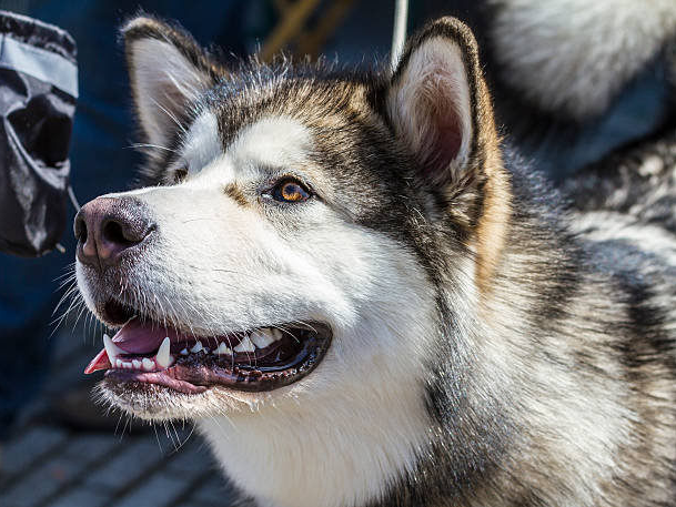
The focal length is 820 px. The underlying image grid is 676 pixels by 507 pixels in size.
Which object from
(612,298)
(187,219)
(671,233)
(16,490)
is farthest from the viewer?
(16,490)

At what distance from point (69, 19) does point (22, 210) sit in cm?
129

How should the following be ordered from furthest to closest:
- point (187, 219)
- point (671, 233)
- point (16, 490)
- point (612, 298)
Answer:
point (16, 490), point (671, 233), point (612, 298), point (187, 219)

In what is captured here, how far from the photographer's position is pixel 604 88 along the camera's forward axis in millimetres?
3067

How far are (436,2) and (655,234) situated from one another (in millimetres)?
1263

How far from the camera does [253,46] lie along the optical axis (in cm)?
526

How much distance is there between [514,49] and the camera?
9.91 ft

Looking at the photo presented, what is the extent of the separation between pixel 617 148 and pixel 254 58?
170cm

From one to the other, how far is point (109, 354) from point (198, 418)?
0.30 meters

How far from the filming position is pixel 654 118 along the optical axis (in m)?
3.39

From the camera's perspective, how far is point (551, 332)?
195cm

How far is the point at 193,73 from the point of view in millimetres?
2289

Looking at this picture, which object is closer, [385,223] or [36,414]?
[385,223]

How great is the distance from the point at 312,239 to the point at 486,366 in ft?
1.60

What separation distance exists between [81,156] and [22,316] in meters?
0.68

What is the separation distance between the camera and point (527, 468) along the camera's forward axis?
1.89m

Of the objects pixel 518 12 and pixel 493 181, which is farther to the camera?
pixel 518 12

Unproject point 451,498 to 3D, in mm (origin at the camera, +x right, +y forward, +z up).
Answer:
(258, 1872, -559)

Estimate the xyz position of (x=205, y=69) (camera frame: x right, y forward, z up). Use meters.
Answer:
(-0.37, 2.30, 0.52)

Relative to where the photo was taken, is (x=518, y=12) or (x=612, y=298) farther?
(x=518, y=12)

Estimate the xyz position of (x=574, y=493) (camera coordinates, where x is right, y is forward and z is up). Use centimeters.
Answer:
(55, 190, -56)

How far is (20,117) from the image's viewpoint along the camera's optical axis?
216cm

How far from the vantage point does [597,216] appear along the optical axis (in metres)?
2.90
